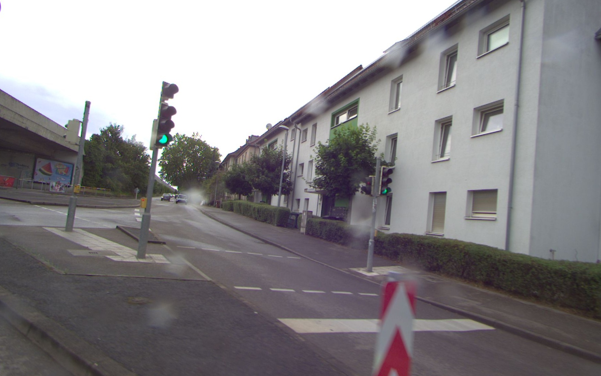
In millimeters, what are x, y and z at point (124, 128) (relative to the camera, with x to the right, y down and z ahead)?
(-27239, -8750, 52723)

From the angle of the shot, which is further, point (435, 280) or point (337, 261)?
point (337, 261)

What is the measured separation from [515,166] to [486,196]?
4.80 feet

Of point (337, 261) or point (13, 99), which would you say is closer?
point (337, 261)

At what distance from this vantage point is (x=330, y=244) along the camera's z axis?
15.1 m

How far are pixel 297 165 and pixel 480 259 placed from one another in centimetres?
1988

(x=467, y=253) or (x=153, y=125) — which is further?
(x=467, y=253)

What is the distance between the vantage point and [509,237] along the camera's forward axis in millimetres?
9793

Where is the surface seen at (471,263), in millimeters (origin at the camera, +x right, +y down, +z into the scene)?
(4892, 2068, 9693)

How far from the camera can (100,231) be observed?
9529mm

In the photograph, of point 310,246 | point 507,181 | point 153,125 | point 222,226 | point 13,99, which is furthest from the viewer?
point 13,99

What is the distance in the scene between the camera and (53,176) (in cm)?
3902

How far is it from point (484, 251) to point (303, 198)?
17.3 m

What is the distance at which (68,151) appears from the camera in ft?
131

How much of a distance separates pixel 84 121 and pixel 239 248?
18.1 feet

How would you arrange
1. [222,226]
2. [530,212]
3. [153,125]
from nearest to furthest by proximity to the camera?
[153,125]
[530,212]
[222,226]

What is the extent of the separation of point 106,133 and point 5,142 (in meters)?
21.4

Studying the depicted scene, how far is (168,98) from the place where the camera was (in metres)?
6.88

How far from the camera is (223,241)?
12191 millimetres

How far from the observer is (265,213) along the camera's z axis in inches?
888

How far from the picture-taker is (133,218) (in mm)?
14677

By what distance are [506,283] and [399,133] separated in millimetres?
8278

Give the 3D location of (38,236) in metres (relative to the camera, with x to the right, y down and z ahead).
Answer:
(-5.78, 1.03, 7.49)
